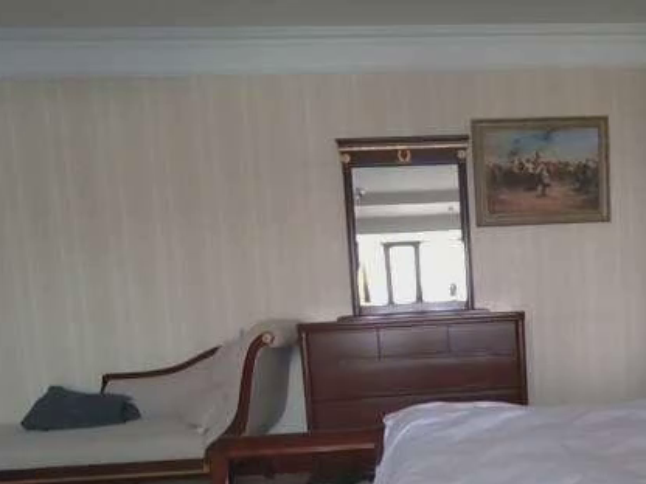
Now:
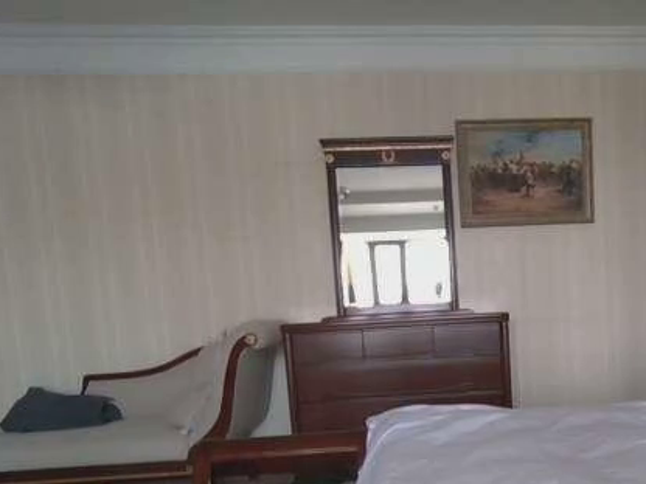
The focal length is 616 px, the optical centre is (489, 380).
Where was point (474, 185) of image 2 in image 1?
[490, 184]
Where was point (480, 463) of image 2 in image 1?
[501, 458]
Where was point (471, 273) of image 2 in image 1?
[486, 273]
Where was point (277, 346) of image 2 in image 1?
[293, 345]
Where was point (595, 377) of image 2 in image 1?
[611, 377]
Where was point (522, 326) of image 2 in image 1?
[538, 325]
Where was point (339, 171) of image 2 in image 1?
[355, 171]
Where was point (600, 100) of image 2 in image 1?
[616, 97]
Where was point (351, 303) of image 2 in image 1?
[366, 302]
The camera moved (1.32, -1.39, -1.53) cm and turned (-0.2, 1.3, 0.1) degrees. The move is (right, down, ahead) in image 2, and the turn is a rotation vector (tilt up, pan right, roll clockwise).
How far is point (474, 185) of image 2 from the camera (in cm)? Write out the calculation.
Same point in image 1: (490, 184)
Lens distortion: small
Without the rotation = (490, 184) rotated by (0.2, -1.3, -0.1) degrees = (476, 182)
Shift in y = 182 − 185 = -3 px, too small to triangulate
Depth by eye ≈ 356.1 cm
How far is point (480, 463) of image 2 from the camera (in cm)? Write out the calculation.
Same point in image 1: (501, 458)
Lens distortion: small
Without the rotation = (501, 458) rotated by (0.2, -1.3, -0.1) degrees = (487, 456)
Shift in x = 487 − 480 = 7 px, too small to triangulate
Depth by eye ≈ 113.4 cm
